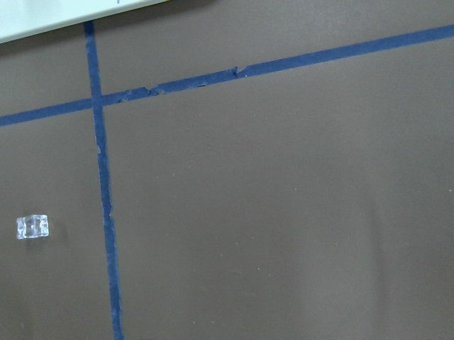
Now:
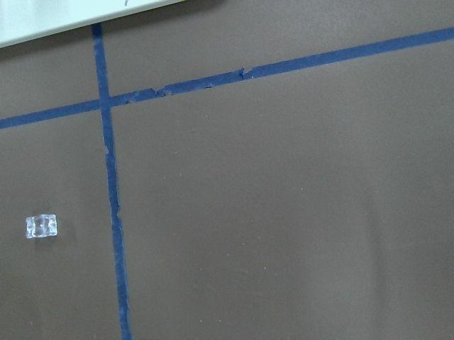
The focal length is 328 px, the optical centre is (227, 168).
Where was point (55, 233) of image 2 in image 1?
[47, 234]
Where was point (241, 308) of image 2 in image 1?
[235, 309]
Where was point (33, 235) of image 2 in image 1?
[24, 236]
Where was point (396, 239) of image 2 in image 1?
[391, 239]
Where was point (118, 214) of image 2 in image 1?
[110, 215]
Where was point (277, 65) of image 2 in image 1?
[271, 64]
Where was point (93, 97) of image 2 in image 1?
[85, 96]
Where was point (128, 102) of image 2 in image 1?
[120, 101]
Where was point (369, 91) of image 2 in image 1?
[364, 89]
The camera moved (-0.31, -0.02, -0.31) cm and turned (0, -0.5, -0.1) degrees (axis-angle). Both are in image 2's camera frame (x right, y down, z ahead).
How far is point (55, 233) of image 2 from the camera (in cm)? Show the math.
Same point in image 1: (47, 234)
Lens distortion: small
With the camera's turn undone = (47, 234) rotated by (0, 0.5, 0.1) degrees = (51, 233)
Shift in x = 51 - 55 = -4 px, too small to triangulate
Depth: about 30.0 cm
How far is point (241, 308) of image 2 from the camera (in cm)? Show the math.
Same point in image 1: (235, 309)
Lens distortion: small
With the camera's turn undone = (235, 309) rotated by (0, 0.5, 0.1) degrees = (238, 309)
Shift in x = 238 - 241 = -3 px, too small to triangulate
Depth: about 26.9 cm
